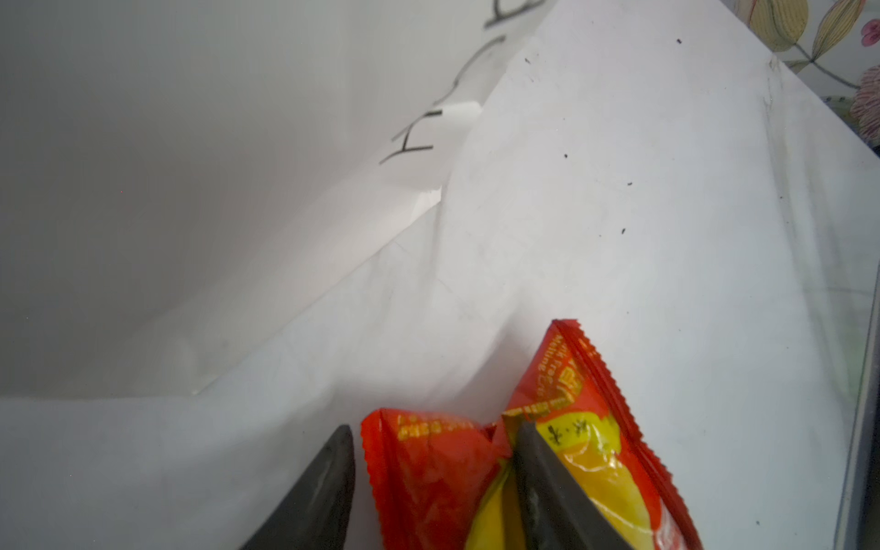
Q: what's the side-to-side gap from the fingers to the red-orange sachet at (428,475)
A: Left by 2 mm
Q: How far away does the red-orange sachet at (428,475) sit from the point where this was shot?
A: About 81 mm
